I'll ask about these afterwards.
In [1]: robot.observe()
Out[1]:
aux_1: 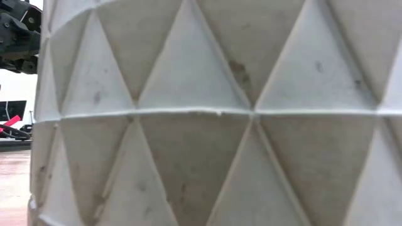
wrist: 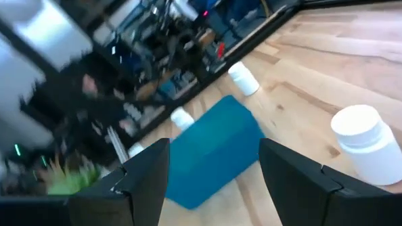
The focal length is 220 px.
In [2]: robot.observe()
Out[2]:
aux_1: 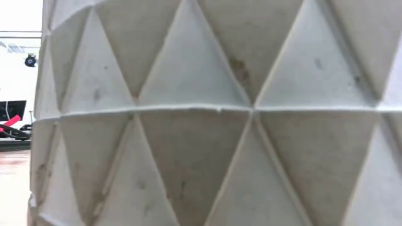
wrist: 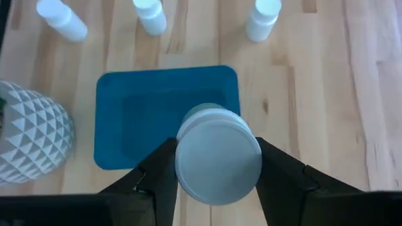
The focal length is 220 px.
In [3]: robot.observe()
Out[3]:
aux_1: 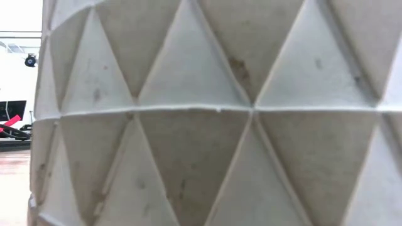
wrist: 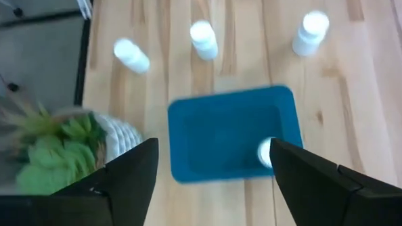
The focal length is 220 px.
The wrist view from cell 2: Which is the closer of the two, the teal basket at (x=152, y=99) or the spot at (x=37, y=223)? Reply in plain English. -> Of the teal basket at (x=152, y=99) and the spot at (x=37, y=223), nearest the camera position is the spot at (x=37, y=223).
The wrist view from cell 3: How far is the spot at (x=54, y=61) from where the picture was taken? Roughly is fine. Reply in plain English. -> The camera's distance to the spot at (x=54, y=61) comes out to 160 cm.
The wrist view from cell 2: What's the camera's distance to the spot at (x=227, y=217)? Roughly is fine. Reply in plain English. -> The camera is separated from the spot at (x=227, y=217) by 32 cm.
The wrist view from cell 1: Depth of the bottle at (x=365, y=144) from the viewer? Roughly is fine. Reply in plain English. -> Seen from the camera, the bottle at (x=365, y=144) lies at a depth of 18 cm.
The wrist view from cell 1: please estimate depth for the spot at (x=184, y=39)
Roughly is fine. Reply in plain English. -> The spot at (x=184, y=39) lies at roughly 55 cm from the camera.
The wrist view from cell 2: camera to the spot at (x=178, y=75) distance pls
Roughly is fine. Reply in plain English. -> The estimated depth of the spot at (x=178, y=75) from the camera is 30 cm.
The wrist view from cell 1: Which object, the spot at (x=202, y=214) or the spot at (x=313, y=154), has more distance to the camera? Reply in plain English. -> Measured from the camera, the farther of the spot at (x=202, y=214) and the spot at (x=313, y=154) is the spot at (x=202, y=214).
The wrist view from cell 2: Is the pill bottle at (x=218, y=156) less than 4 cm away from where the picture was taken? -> No
